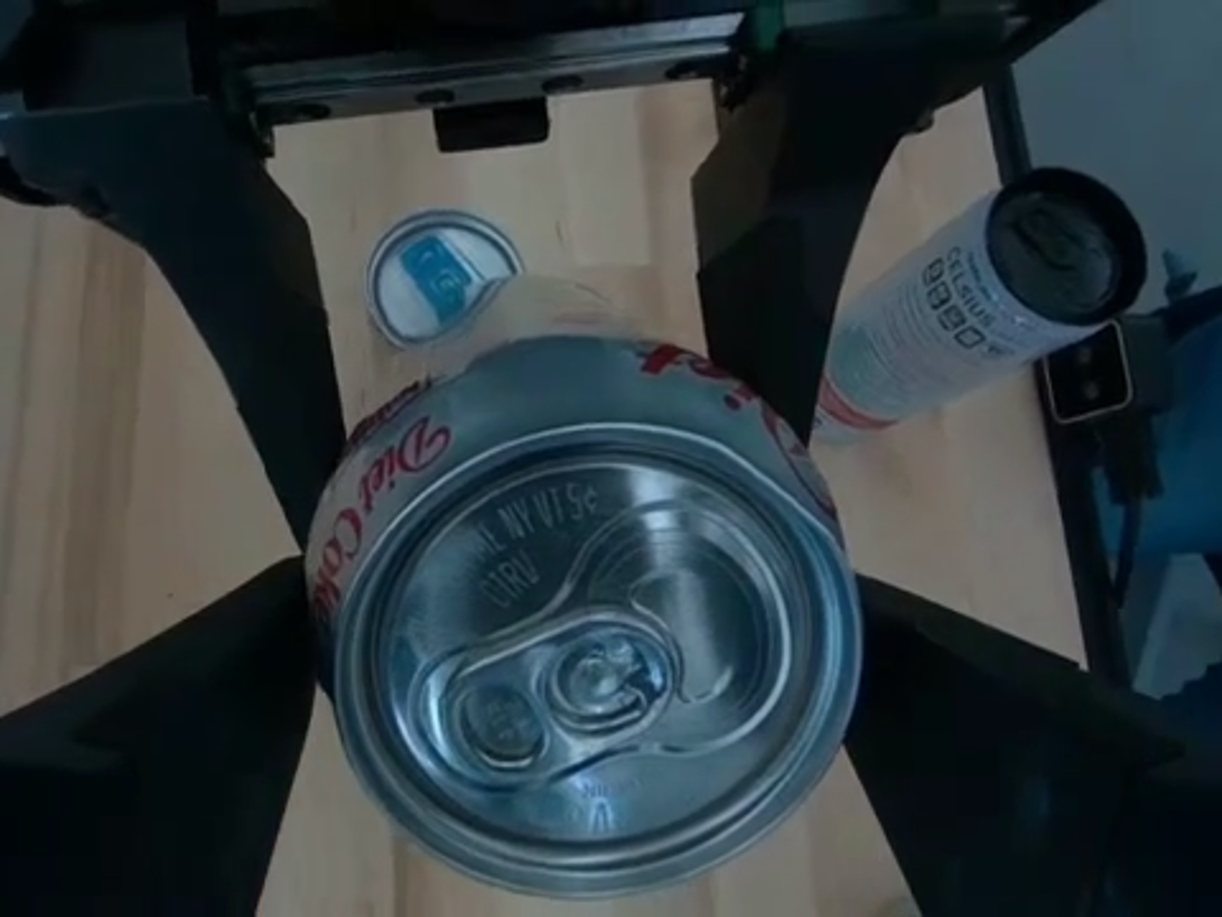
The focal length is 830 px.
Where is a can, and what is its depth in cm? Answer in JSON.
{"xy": [1027, 271], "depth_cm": 26.3}
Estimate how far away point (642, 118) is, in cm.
43.6
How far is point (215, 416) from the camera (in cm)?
37.7
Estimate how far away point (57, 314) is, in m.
0.379
